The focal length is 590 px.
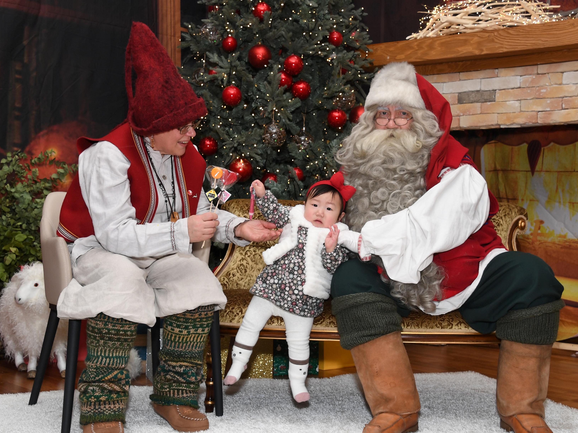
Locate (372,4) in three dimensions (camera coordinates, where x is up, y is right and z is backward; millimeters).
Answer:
(1886, 741, -5280)

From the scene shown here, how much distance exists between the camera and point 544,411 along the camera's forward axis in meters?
2.69

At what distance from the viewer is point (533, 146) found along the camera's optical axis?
4605mm

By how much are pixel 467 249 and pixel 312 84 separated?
2056 mm

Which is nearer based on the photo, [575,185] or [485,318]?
[485,318]

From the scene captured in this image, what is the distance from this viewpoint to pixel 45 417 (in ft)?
8.44

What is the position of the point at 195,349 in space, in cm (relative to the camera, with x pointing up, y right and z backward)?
(-55, -39, -246)

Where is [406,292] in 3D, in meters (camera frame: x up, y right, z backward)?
(-0.32, 0.48, -2.44)

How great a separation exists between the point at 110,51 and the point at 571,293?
3.91 m

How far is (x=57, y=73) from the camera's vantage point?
4.18 m

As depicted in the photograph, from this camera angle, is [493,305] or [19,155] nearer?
[493,305]

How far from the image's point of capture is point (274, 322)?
263 cm

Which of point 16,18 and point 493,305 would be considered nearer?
point 493,305

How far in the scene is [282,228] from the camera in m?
2.86

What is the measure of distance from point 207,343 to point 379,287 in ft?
2.95

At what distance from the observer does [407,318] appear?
8.46 ft

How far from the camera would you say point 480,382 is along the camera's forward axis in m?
3.41

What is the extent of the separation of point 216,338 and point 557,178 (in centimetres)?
317

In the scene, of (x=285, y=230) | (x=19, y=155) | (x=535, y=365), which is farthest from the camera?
(x=19, y=155)

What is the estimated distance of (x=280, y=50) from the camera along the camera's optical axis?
4.08 meters

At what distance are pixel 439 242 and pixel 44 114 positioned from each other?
3046 millimetres

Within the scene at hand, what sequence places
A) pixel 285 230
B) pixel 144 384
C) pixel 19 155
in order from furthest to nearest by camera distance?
pixel 19 155, pixel 144 384, pixel 285 230

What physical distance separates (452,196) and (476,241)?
0.89 feet
